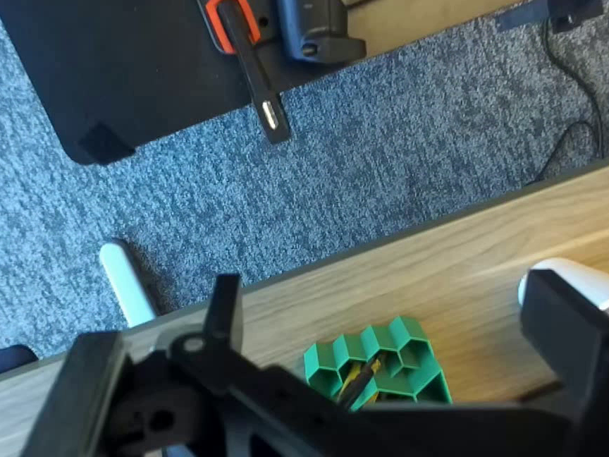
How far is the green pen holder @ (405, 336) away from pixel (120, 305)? 99.5 cm
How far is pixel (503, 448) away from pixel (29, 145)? 125.7 cm
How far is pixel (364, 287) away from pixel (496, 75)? 89.4 cm
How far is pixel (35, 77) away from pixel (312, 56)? 21.3 cm
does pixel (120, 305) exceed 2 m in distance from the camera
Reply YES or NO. NO
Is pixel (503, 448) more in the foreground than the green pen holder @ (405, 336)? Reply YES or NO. YES
